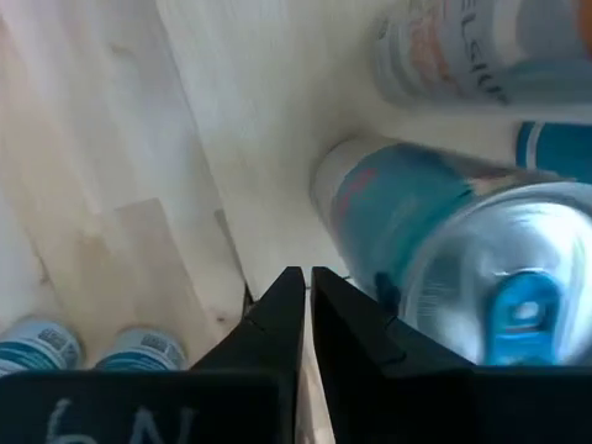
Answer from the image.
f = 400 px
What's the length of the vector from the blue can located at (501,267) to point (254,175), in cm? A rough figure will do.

About 14 cm

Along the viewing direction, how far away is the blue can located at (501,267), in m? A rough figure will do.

About 0.09 m

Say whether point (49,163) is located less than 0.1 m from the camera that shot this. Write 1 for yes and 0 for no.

0

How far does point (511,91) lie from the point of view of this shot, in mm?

About 96 mm

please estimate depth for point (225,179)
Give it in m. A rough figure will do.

About 0.20 m

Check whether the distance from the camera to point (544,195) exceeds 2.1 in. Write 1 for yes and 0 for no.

1

